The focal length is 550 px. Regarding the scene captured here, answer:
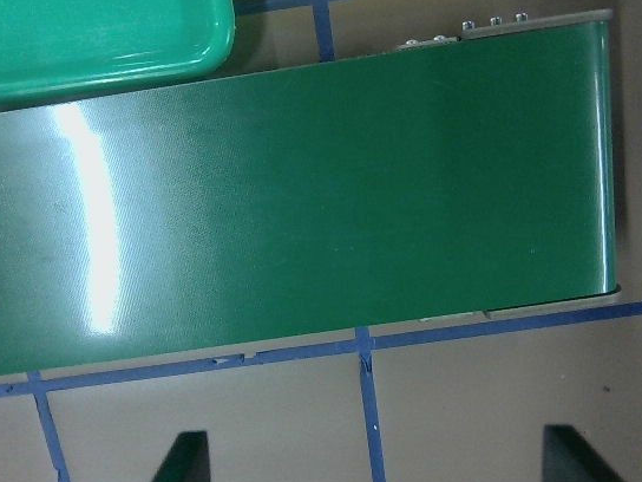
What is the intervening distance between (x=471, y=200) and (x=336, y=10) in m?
0.149

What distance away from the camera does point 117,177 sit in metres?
0.304

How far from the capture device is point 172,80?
13.03 inches

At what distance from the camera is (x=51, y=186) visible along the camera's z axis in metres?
0.306

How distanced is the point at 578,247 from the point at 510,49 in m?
0.116

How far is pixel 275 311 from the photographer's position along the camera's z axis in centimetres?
31.8

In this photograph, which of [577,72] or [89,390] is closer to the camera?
[577,72]

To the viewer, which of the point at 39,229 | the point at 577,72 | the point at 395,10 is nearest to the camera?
the point at 577,72

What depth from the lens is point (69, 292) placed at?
31.9 cm

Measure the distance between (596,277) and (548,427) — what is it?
16.0cm

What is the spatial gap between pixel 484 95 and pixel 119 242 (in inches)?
8.50

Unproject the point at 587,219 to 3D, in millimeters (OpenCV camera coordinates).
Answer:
(148, -12, 303)

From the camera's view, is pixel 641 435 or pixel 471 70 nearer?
pixel 471 70

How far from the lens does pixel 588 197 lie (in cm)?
30.0

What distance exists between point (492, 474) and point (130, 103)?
1.211 ft

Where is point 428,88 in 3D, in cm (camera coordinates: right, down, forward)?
(5.7, -8.1, 28.9)

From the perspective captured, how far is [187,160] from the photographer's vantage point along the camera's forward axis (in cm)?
30.1

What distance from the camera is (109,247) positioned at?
0.313m

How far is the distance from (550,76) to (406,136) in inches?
3.18

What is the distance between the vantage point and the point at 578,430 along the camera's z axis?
41.3 cm

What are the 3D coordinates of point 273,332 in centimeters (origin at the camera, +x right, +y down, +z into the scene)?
(-2.8, 5.3, 32.1)

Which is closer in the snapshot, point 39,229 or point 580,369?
point 39,229

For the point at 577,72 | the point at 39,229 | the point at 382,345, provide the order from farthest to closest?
the point at 382,345 → the point at 39,229 → the point at 577,72
